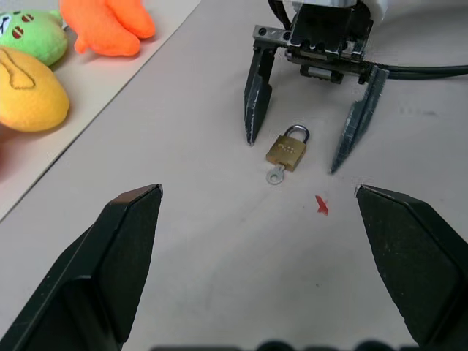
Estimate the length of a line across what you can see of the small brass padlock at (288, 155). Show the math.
Actual span ≈ 2.4 cm
Edges: (273, 145), (298, 162)
Apparent span = sqrt((298 - 273)^2 + (162 - 145)^2) = 30 px
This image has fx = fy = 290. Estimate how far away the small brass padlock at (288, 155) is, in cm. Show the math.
Distance = focal length * actual span / apparent span = 290 * 2.4 / 30 = 23.2 cm
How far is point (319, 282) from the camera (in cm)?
17.0
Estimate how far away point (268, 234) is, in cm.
19.6
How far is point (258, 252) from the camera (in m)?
0.189
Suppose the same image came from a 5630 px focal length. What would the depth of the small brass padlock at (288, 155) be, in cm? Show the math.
Distance = focal length * actual span / apparent span = 5630 * 2.4 / 30 = 450.4 cm
